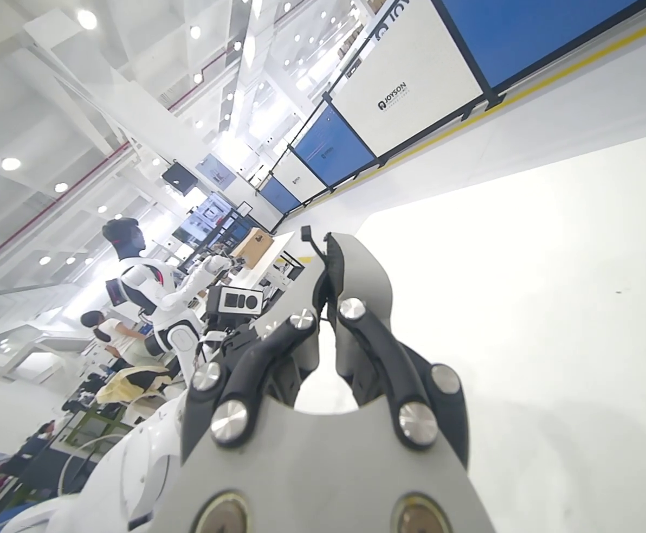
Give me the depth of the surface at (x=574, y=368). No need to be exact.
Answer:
approx. 20 cm
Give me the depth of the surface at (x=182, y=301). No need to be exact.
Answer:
approx. 148 cm
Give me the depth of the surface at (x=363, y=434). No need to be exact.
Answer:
approx. 6 cm
